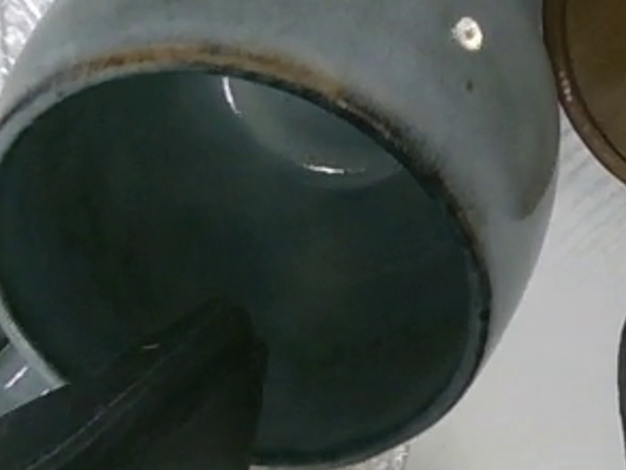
Ranking pixel x=148, y=447 and pixel x=129, y=189 by distance from the camera, which comes out farther?
Pixel x=129, y=189, I'd say.
Work out how far pixel x=471, y=7 is from the camera's viewpoint.
The camera is 14.4 centimeters from pixel x=471, y=7.
Depth of pixel x=511, y=135 from the viewer?
Roughly 13.9 centimeters.
Which is the far one, pixel x=509, y=447 or pixel x=503, y=110?
Farther: pixel x=509, y=447
